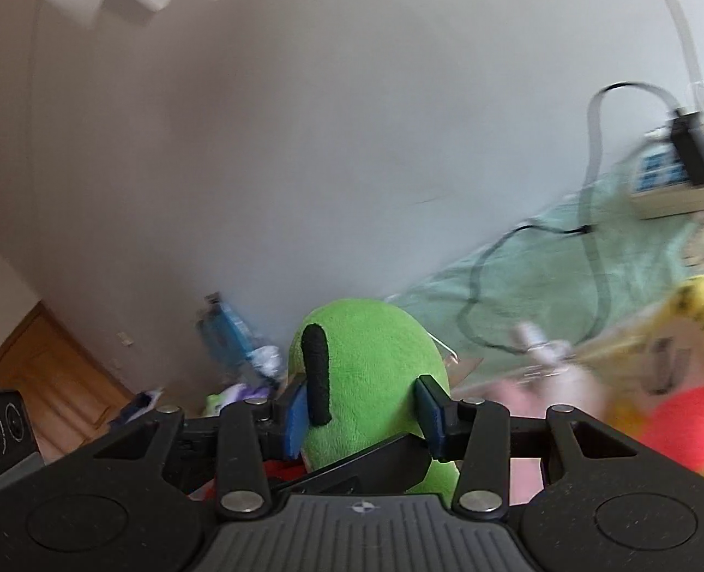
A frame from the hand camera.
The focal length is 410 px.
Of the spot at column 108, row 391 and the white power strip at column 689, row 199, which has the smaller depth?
the white power strip at column 689, row 199

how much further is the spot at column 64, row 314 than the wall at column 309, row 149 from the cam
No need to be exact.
50 inches

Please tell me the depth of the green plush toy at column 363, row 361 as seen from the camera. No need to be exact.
6 inches

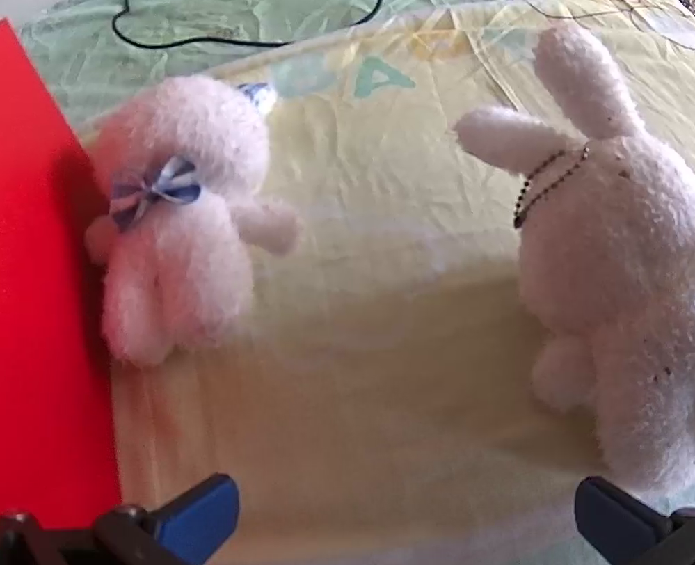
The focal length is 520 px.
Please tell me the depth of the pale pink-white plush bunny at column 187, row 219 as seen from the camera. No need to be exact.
8 inches

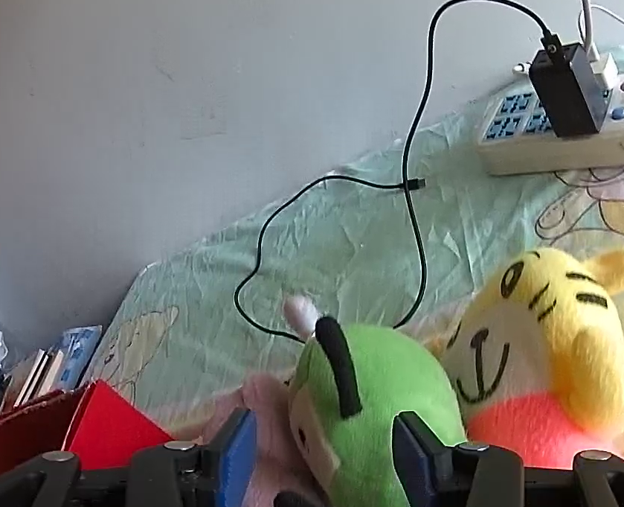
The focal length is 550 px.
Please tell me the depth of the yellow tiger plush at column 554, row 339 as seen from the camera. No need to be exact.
8 inches

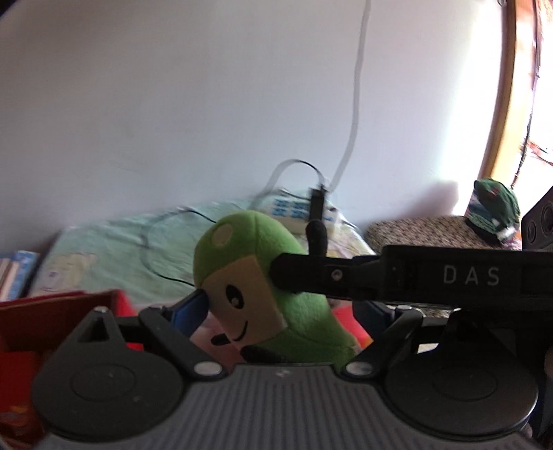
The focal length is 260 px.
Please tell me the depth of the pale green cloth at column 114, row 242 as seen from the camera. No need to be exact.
20 inches

